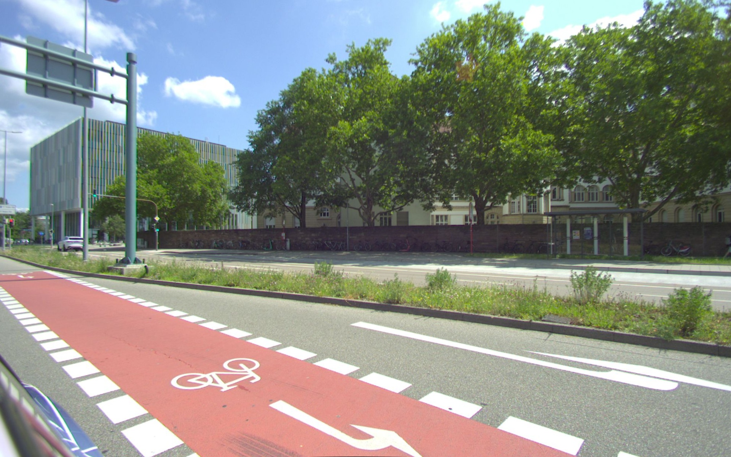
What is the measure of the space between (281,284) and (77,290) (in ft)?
19.5

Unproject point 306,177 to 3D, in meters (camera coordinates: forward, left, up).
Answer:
(34.88, 4.88, 4.44)

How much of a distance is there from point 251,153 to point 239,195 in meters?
4.34

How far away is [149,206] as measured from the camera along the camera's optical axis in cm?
4826

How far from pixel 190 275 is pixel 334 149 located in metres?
17.3

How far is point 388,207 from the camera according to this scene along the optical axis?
128 ft

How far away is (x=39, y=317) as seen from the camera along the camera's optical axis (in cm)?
676

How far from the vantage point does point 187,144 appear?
54.2 m

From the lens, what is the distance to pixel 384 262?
80.4 ft

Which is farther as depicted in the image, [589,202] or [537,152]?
[589,202]

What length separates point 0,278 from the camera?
1351cm

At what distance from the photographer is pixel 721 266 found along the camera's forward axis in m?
15.5

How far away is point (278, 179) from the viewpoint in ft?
116

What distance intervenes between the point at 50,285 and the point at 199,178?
43175 mm

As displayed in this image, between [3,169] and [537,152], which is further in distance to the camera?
[3,169]

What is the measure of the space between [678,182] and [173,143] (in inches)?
2188

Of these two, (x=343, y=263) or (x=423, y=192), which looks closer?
(x=343, y=263)

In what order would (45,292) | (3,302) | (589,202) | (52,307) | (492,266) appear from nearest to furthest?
(52,307) < (3,302) < (45,292) < (492,266) < (589,202)

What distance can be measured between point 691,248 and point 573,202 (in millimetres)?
38325

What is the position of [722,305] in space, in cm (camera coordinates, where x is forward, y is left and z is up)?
(467, -445, -94)

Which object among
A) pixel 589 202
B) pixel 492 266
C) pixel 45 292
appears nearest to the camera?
pixel 45 292

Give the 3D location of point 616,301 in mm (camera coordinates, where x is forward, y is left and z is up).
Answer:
(5866, -3957, -1121)

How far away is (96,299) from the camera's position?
8.49 m
